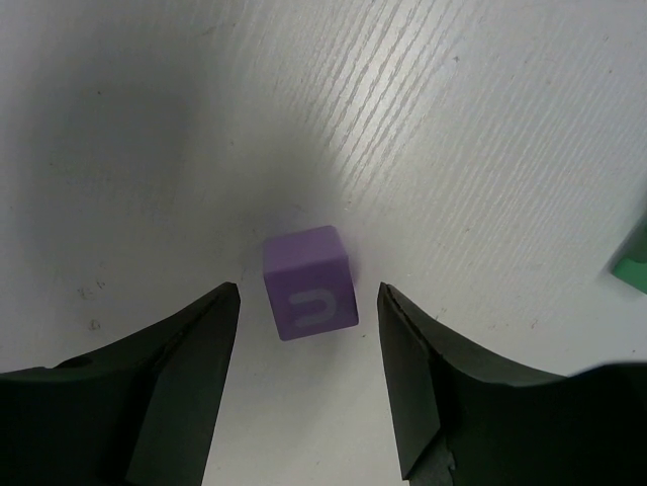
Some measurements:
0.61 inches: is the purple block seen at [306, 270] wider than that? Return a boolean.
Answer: True
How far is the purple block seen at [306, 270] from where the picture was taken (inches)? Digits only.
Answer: 5.2
